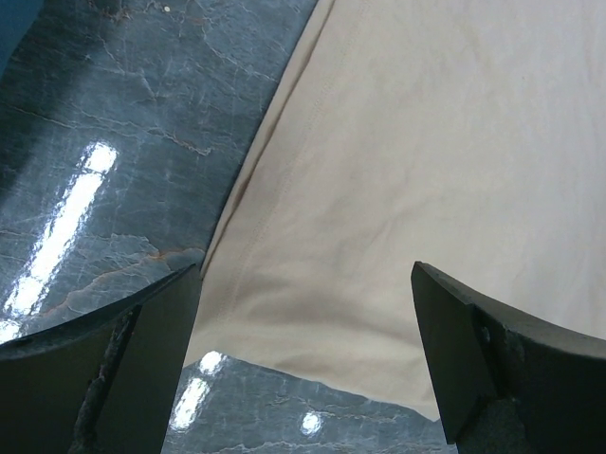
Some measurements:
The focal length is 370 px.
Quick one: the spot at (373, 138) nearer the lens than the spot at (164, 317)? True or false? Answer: false
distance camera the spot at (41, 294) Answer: 19.4 centimeters
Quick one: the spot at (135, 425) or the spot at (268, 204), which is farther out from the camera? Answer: the spot at (268, 204)
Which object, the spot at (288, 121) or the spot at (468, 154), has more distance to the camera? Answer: the spot at (468, 154)
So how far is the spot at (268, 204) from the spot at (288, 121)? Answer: 5.3 centimeters
